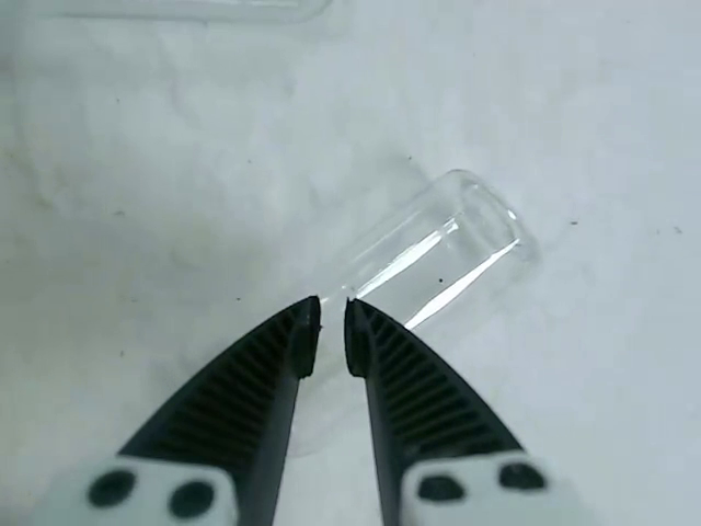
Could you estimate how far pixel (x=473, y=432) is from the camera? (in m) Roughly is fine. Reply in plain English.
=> The distance between the lens and pixel (x=473, y=432) is 0.09 metres.
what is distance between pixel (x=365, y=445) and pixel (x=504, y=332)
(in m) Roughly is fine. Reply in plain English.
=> The estimated distance from pixel (x=504, y=332) to pixel (x=365, y=445) is 0.07 metres.
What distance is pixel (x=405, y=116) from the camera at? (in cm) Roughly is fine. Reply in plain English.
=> The camera is separated from pixel (x=405, y=116) by 20 centimetres.
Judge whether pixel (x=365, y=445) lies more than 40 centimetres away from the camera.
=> nope
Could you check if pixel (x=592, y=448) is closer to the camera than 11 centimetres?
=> nope
